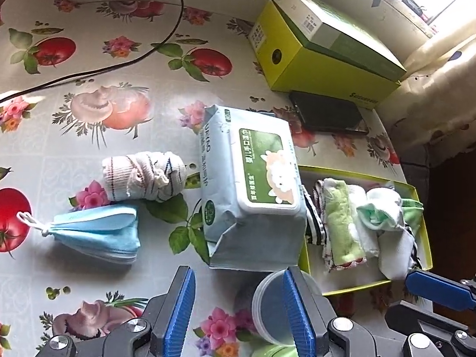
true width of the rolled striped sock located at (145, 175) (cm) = 4.4
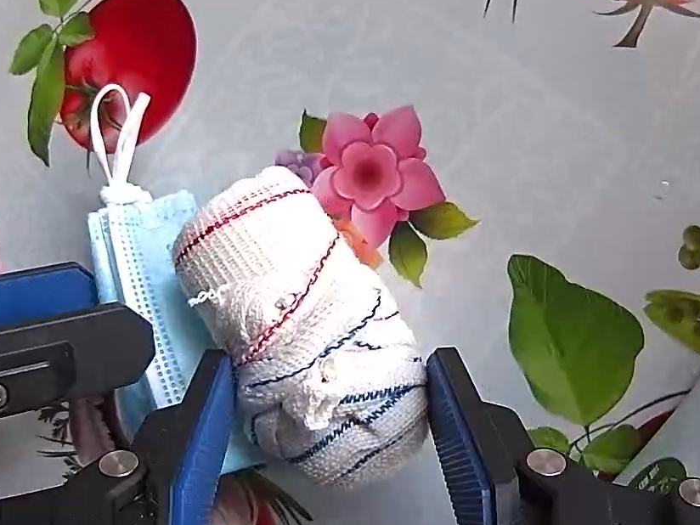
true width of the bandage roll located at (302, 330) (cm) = 3.9
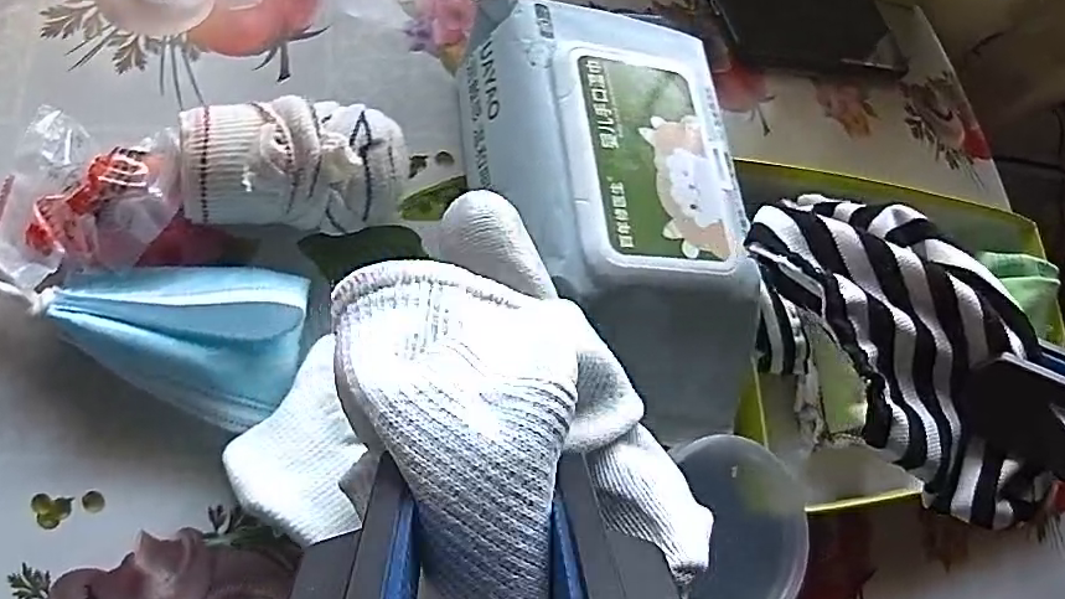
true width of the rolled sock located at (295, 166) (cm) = 4.8
